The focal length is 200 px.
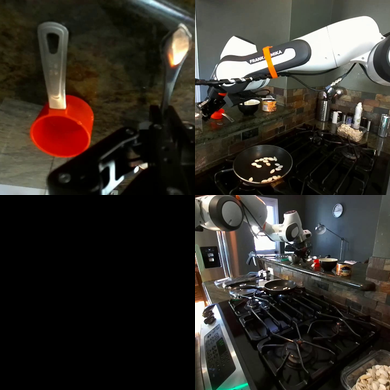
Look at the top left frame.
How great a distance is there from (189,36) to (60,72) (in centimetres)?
9.4

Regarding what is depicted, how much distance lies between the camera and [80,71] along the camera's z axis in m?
0.172

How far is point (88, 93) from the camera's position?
0.194m

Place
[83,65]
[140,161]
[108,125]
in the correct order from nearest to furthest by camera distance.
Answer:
[140,161] → [83,65] → [108,125]

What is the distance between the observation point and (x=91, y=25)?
0.452 feet

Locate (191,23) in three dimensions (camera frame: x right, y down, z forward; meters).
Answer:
(0.067, -0.053, 0.135)

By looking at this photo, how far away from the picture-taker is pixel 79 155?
101mm

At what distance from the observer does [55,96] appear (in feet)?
0.526

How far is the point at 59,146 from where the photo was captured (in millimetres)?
197

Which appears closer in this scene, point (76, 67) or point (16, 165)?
point (76, 67)

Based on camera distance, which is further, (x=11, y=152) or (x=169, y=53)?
(x=11, y=152)

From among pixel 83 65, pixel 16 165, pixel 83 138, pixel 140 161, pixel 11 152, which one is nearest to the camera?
pixel 140 161

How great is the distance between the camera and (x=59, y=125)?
0.191 m

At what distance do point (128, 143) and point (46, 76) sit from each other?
0.266 feet

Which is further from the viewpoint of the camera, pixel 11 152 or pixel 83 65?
pixel 11 152

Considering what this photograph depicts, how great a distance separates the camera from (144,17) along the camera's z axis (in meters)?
0.130

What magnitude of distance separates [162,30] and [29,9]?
0.089 metres

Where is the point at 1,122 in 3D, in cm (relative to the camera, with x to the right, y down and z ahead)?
(-11.1, 3.0, 25.0)

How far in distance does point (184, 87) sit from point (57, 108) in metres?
0.114

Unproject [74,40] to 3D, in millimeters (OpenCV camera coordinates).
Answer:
(-17, -42, 149)

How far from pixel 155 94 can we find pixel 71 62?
0.084 m

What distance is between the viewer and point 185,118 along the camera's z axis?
212 mm

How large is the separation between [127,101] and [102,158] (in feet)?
0.358
